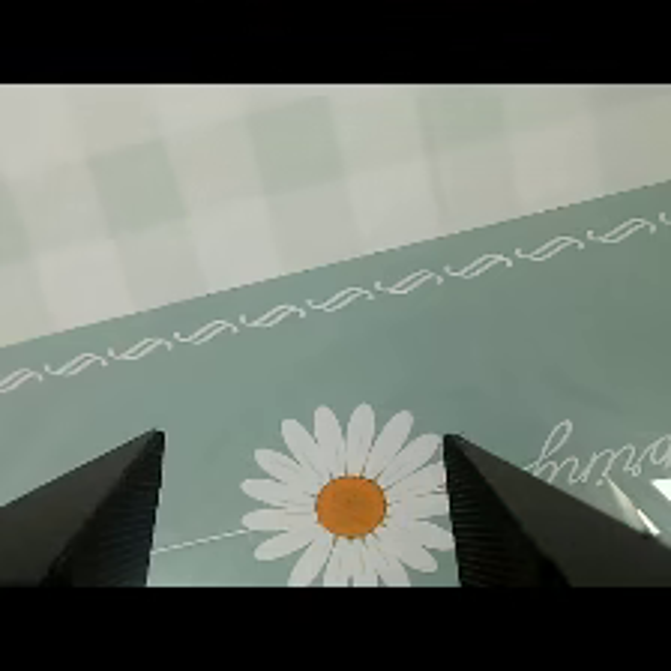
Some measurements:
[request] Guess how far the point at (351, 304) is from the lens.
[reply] 35.9 centimetres
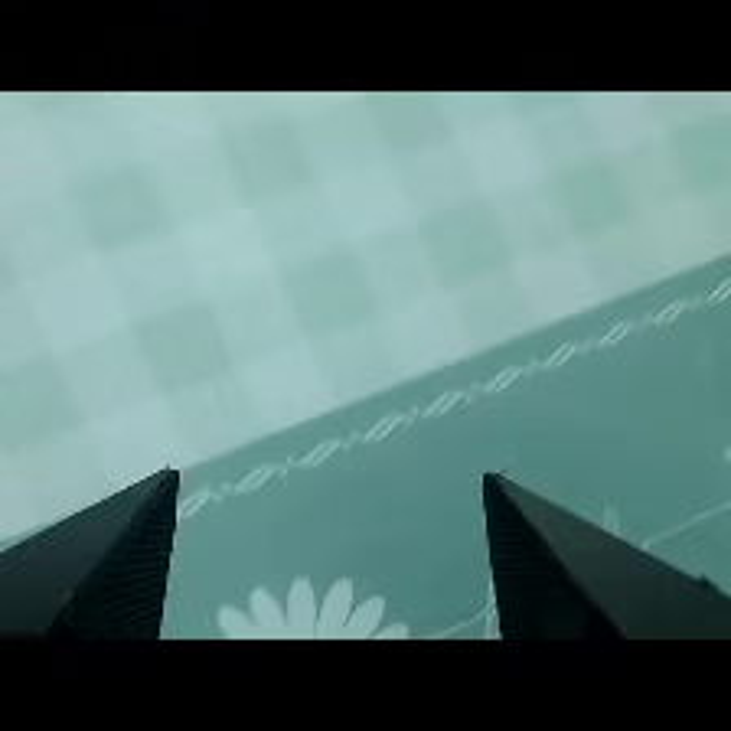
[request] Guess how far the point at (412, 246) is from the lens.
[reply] 40.6 centimetres
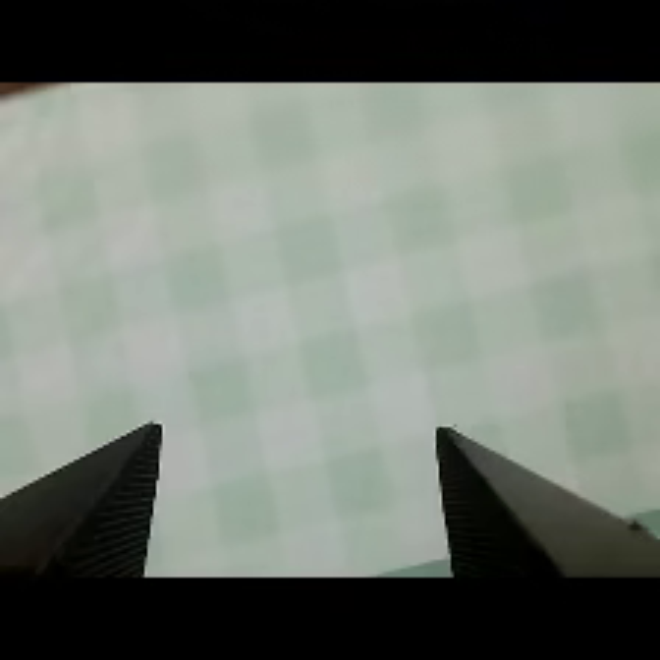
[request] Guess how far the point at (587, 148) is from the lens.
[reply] 47.9 centimetres
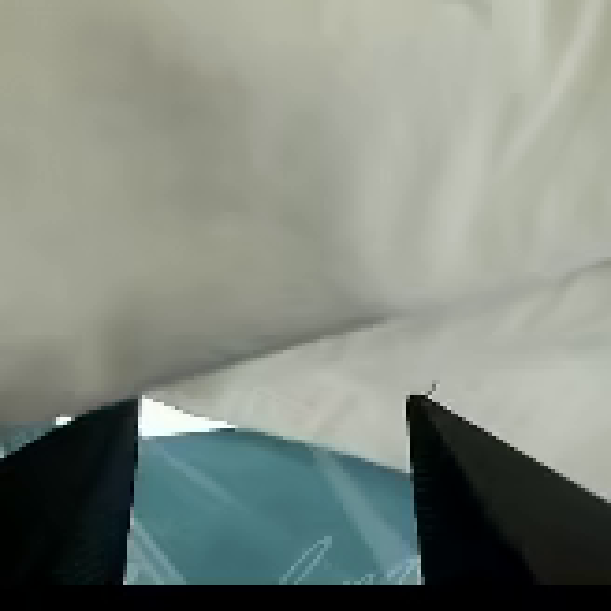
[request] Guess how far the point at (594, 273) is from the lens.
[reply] 29.1 centimetres
